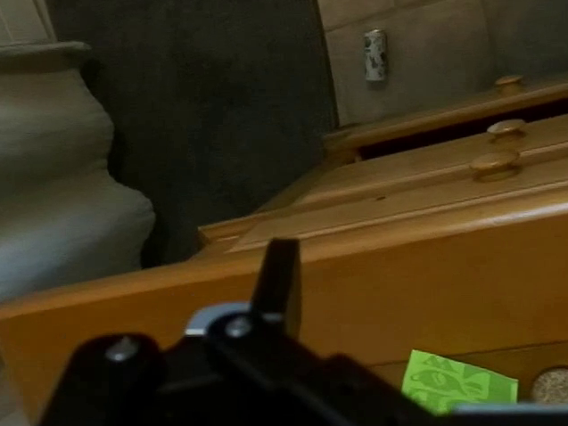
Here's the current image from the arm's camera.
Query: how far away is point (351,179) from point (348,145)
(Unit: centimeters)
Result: 20.8 centimeters
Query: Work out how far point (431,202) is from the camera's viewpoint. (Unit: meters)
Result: 0.550 meters
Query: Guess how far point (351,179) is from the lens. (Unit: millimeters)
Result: 845 millimeters
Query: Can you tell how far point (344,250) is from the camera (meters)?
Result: 0.442 meters
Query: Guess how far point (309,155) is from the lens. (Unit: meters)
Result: 1.448 meters
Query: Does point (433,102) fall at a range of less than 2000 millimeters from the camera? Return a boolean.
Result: True
